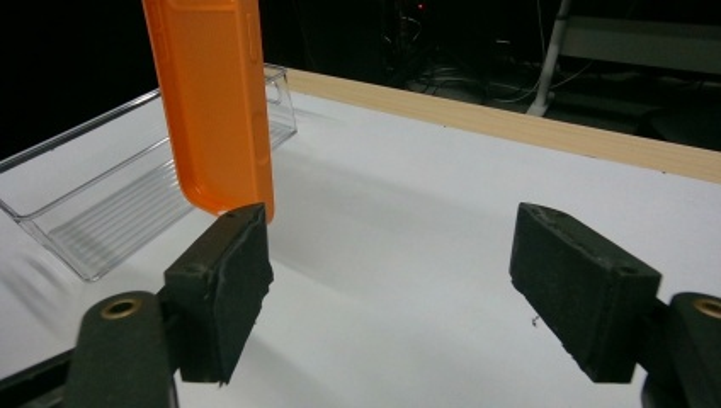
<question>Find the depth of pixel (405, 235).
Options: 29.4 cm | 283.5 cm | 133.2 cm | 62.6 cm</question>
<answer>29.4 cm</answer>
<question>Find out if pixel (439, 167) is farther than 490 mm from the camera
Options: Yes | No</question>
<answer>No</answer>
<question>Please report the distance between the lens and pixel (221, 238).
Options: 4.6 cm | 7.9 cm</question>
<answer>7.9 cm</answer>
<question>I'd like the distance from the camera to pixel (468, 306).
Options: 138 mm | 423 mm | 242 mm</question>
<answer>242 mm</answer>
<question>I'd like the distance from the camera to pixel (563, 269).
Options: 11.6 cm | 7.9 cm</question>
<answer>7.9 cm</answer>
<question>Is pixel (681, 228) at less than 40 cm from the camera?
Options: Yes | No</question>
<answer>Yes</answer>
